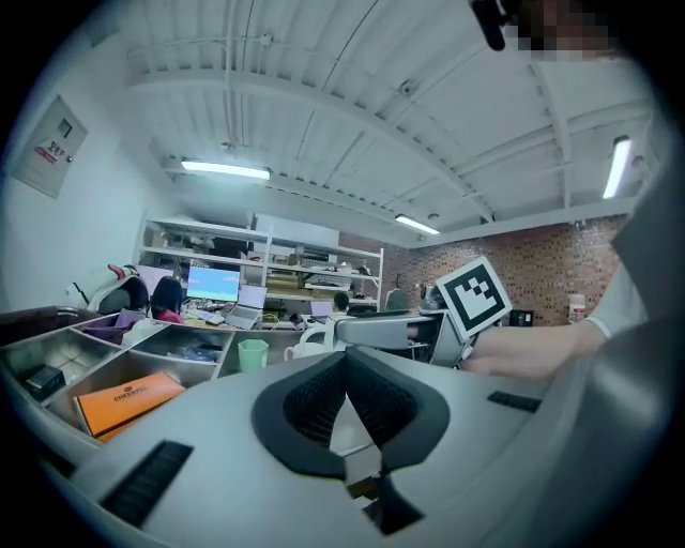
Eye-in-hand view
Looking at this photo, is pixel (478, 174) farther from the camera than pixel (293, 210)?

No

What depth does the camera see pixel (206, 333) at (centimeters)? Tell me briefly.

Approximately 39cm.

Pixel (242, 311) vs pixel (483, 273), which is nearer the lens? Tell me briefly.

Pixel (483, 273) is closer.

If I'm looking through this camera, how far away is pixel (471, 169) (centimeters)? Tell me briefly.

162cm or so.

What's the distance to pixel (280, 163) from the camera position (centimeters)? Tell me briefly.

I'd say 200cm.

